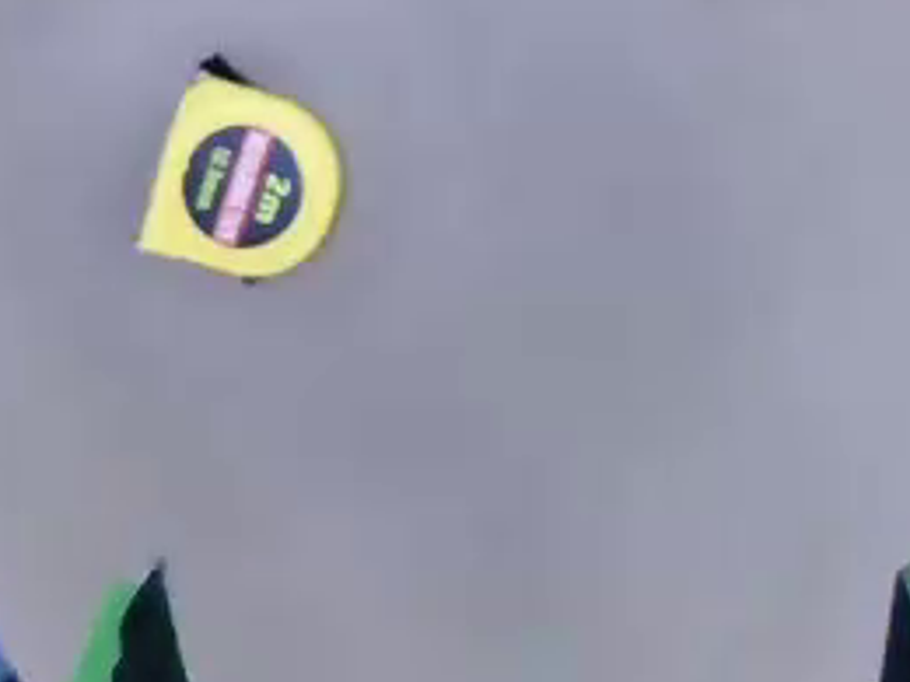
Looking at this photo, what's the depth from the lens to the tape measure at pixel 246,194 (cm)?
39.4 centimetres.

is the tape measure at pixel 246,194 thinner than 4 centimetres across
Nope.

